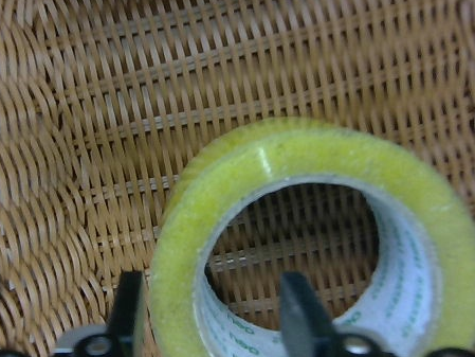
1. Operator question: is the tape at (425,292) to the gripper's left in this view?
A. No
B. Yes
A
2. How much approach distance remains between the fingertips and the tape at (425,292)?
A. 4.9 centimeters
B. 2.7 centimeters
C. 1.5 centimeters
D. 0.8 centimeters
B
